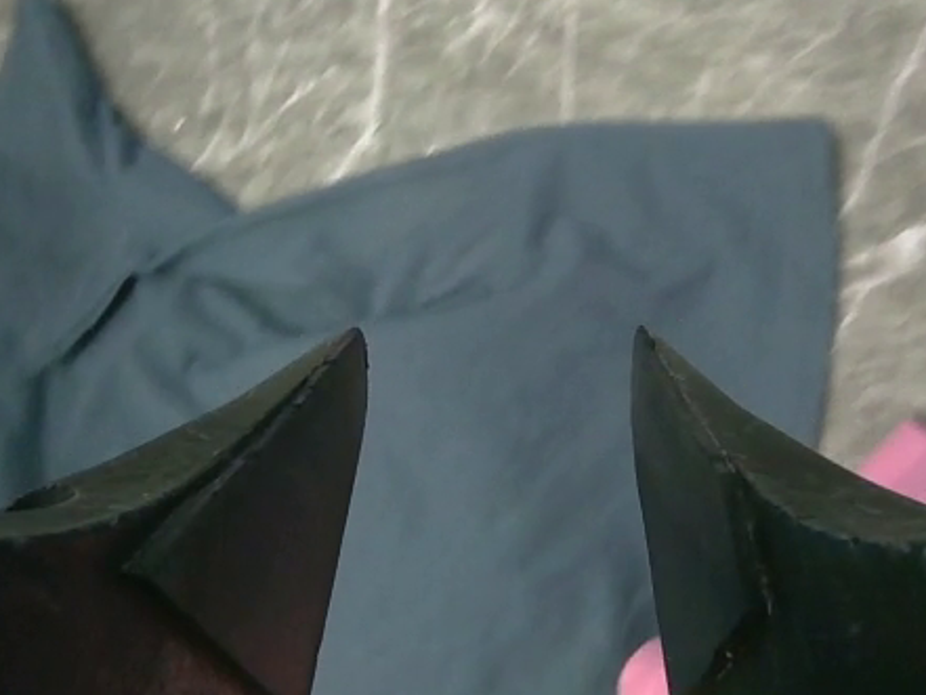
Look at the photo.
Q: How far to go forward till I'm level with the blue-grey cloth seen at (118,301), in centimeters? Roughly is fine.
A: ~22 centimeters
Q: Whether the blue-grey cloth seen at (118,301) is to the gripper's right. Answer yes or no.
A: no
